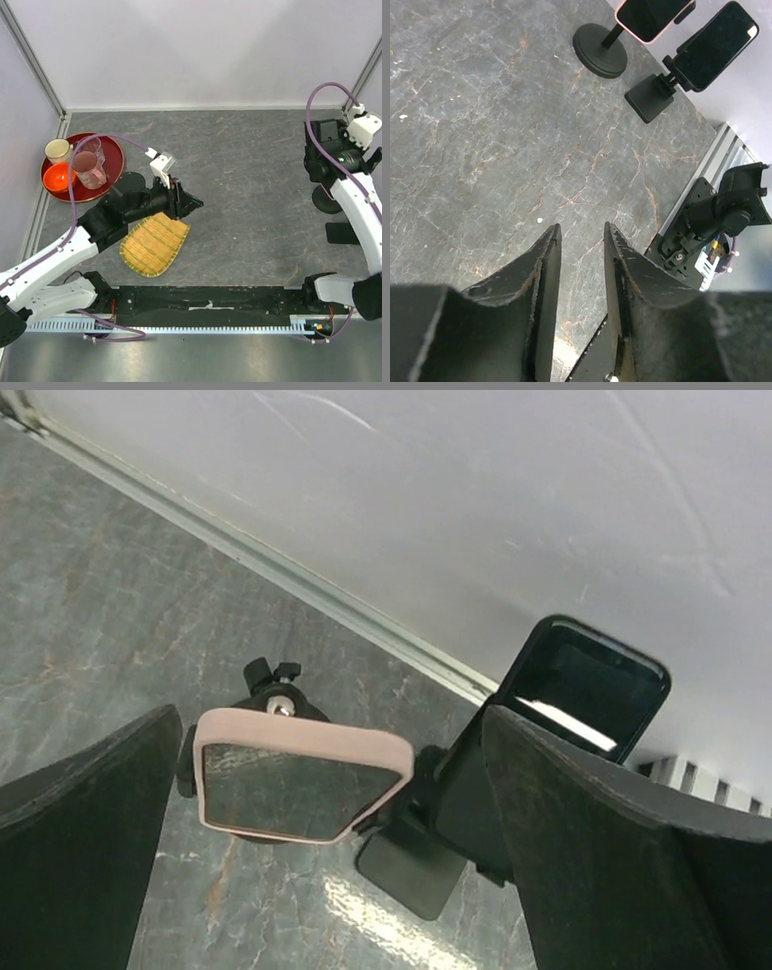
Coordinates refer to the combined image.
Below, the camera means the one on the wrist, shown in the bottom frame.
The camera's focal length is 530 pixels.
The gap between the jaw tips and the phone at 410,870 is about 283 mm.
